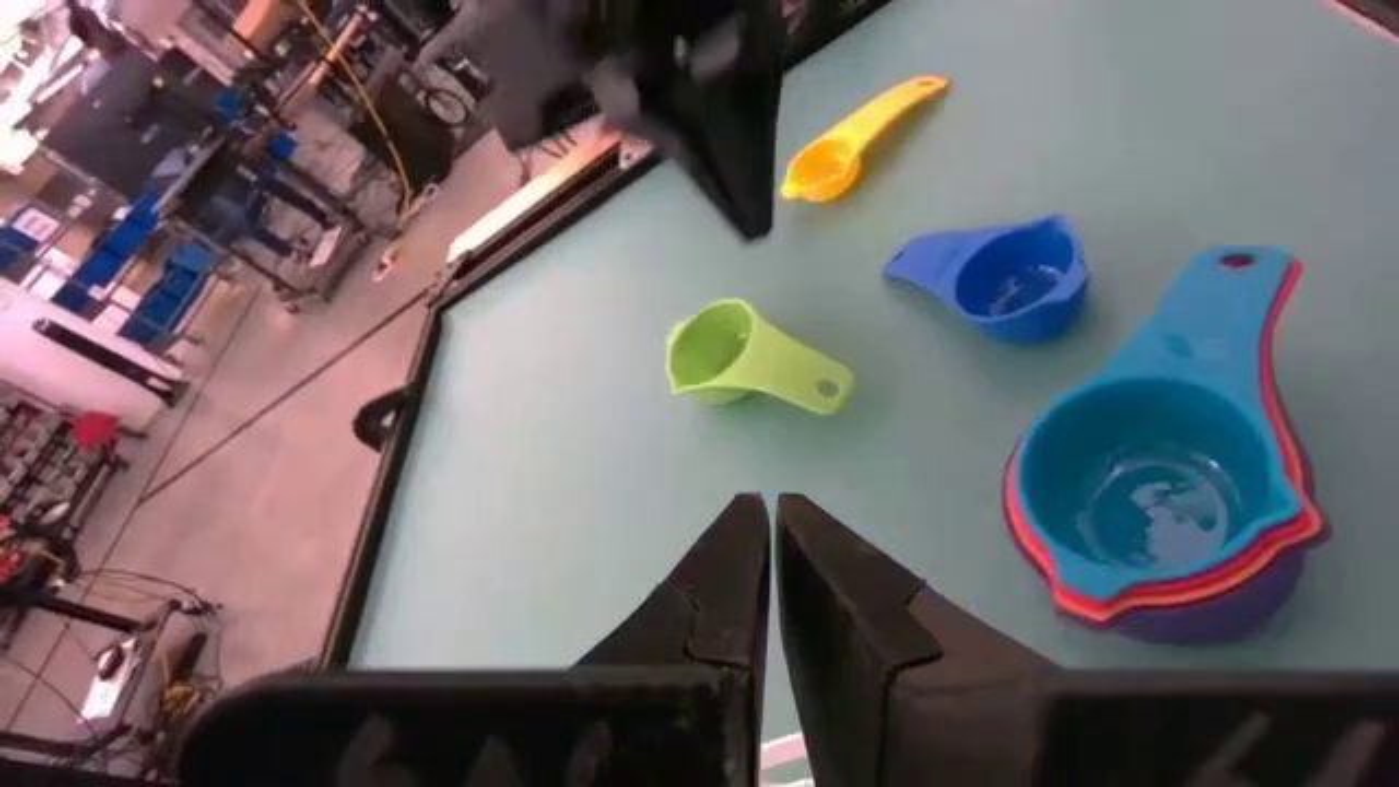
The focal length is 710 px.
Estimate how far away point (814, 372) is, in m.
0.380
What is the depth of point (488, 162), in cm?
378.8
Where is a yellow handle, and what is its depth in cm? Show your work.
Pixel: (857, 130)
Endpoints: (846, 139), (932, 76)
Size in pixels = √((932 − 846)² + (139 − 76)²) = 107 px
Real size ≈ 7.4 cm
Distance = focal length × real size ÷ size in pixels = 710 × 7.4 ÷ 107 = 49.1 cm
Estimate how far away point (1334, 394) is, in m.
0.251
